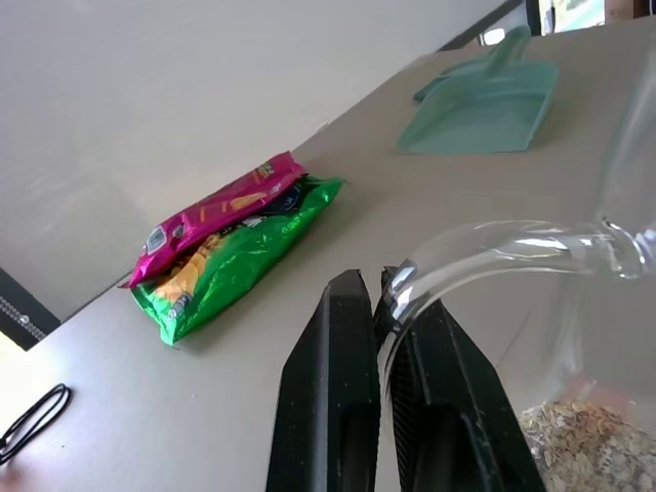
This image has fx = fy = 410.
**Depth estimate for the spot at [454, 95], please. Say it as you would aloud.**
Forty-seven centimetres.

**From where the camera stands, is the spot at [381, 308] or the spot at [106, 235] closer?**
The spot at [381, 308].

**Work out how far the spot at [55, 457] is from the spot at [145, 383]. Say it as you would aloud.**
Seven centimetres.

**Work out how far the spot at [55, 457] is from the camera's viewpoint. Say it as you would aloud.**
Twenty-seven centimetres.

**Could you check which is nearer to the camera, the spot at [145, 383] or the spot at [386, 200]?**
The spot at [145, 383].

**Straight-line distance, the spot at [106, 235] to the spot at [386, 200]? Say it as you would aloud.**
Forty-four centimetres.

**I want to know how far the spot at [130, 383] is from the camera. Say it as you would aloud.**
Thirty centimetres.

